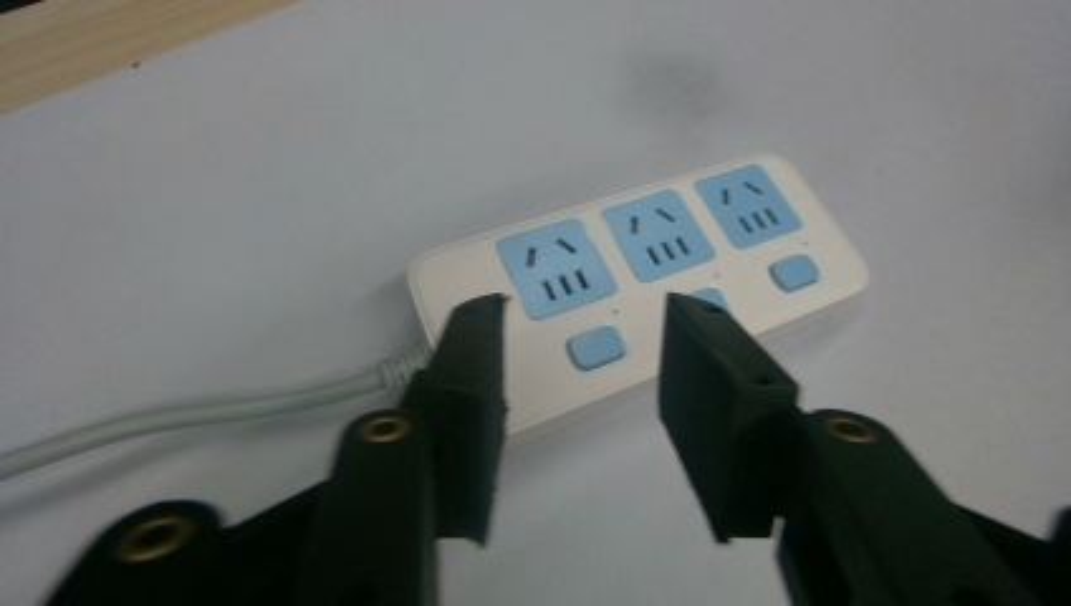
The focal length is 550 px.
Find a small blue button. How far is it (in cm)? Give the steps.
Location: (597, 347)
Endpoints: (570, 358), (620, 338)
Size in pixels = √((620 - 570)² + (358 - 338)²) = 54 px
Physical size ≈ 1.8 cm
Distance = focal length · physical size / size in pixels = 550 · 1.8 / 54 = 18.3 cm
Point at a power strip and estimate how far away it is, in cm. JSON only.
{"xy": [726, 236], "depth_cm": 20.9}
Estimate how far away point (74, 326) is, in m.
0.20
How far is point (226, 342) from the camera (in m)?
0.20
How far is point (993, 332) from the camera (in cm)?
24.0
